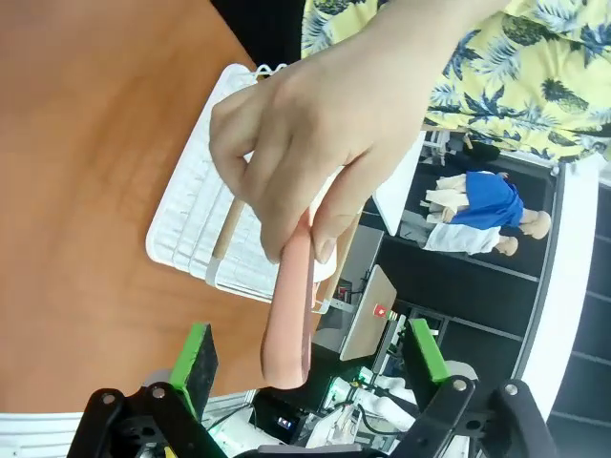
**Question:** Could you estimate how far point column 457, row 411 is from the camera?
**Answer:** I'd say 3.4 in.

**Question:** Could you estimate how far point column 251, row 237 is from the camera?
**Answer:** I'd say 25.5 in.

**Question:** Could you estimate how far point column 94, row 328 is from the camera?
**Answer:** I'd say 14.8 in.

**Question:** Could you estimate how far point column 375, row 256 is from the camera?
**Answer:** I'd say 196.7 in.

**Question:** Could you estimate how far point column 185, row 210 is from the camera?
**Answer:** I'd say 18.7 in.

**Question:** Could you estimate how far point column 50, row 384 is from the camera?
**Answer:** I'd say 12.5 in.

